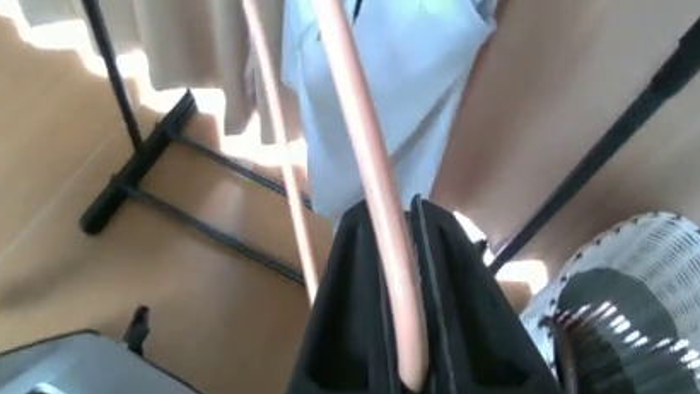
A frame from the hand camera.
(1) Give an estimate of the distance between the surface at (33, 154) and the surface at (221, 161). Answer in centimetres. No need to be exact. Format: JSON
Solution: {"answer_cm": 43}
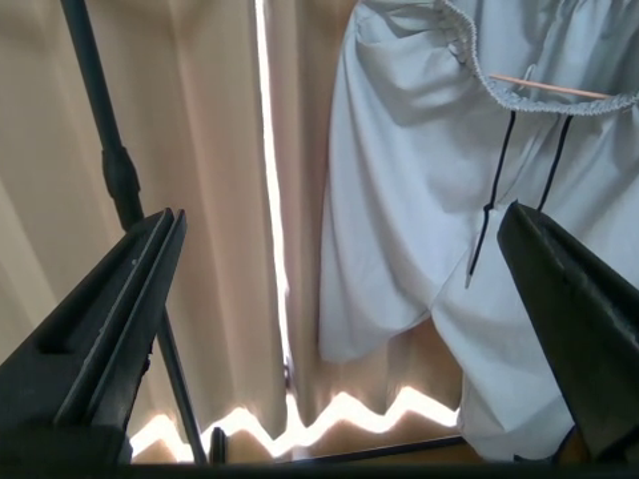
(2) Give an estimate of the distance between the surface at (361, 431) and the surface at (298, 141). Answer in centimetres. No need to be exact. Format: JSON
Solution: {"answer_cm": 82}
